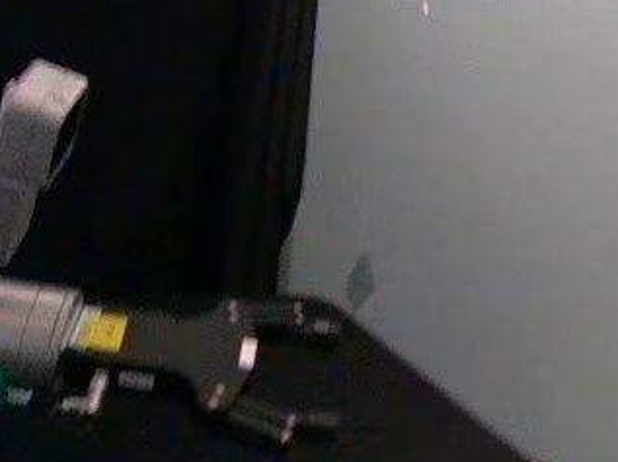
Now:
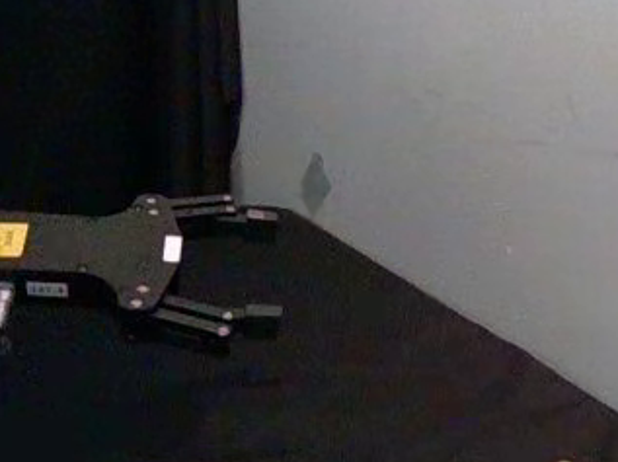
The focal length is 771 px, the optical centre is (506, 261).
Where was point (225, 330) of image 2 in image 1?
[286, 435]
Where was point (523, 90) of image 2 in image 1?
[569, 228]
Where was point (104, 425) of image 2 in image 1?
out of view
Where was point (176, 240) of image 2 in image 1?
[251, 346]
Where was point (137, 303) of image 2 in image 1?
[214, 403]
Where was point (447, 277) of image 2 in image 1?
[478, 388]
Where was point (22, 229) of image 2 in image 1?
[122, 323]
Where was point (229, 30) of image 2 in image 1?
[298, 129]
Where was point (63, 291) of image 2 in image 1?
[149, 382]
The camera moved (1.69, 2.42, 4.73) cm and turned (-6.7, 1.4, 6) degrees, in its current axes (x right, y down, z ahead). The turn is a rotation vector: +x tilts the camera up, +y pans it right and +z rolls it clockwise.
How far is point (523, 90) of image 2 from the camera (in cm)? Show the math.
In image 1: (569, 228)
Lens distortion: small
Without the rotation = (569, 228) rotated by (6.7, -1.4, -6) degrees = (542, 132)
Shift in y = 132 - 90 = 42 px
Pixels from centre = 132 - 261 = -129 px
Depth = (focal length * move down - pixels from centre * move ahead) / shift = (771 * 2.42 - (-129) * 4.73) / 42 = (1865.82 - (-610.17)) / 42 = 2475.99 / 42 = 59.0 cm
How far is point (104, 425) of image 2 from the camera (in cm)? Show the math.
In image 1: out of view, so can't triangulate
Depth: about 47.2 cm
